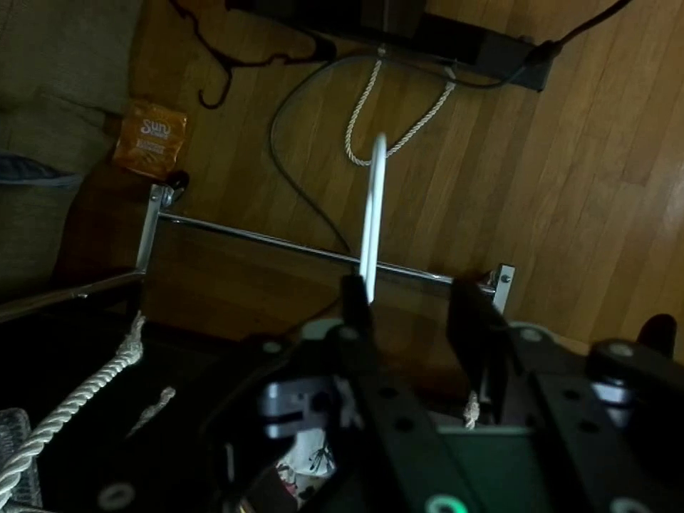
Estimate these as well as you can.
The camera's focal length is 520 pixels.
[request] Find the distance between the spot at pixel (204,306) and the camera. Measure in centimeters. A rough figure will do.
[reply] 115 cm
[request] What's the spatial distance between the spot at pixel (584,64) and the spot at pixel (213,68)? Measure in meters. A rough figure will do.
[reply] 0.77 m
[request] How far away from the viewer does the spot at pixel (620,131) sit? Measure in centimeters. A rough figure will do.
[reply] 112 cm
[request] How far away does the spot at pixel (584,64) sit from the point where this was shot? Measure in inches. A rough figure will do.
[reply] 44 in
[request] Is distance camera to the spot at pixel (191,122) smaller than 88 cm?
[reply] No
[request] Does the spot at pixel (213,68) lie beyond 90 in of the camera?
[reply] No
